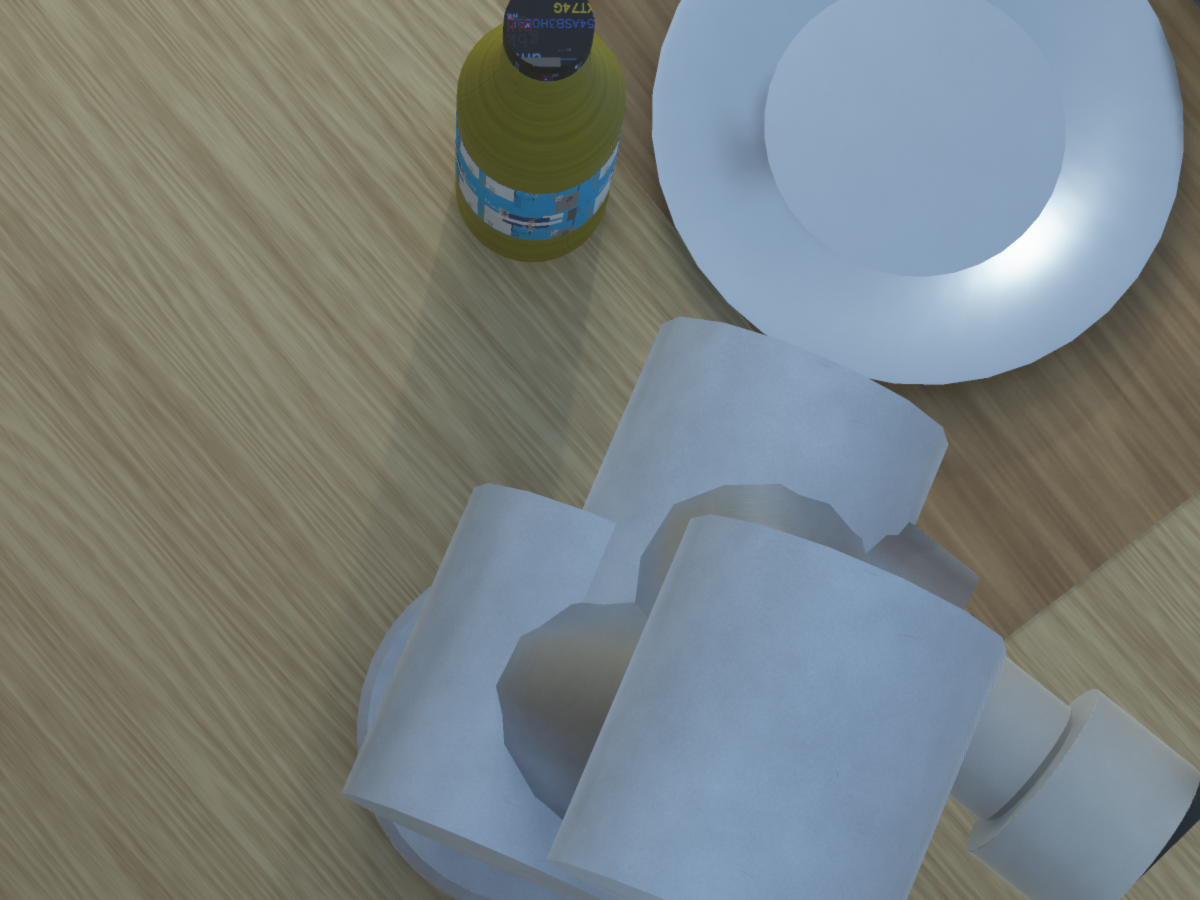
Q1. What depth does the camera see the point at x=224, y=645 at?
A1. Roughly 1.38 m

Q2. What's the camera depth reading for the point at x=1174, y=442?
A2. Roughly 1.41 m

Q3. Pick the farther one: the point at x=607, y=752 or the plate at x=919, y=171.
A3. The plate at x=919, y=171

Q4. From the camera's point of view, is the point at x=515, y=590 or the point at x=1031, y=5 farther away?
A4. The point at x=1031, y=5

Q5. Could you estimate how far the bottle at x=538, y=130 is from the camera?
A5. Roughly 1.24 m

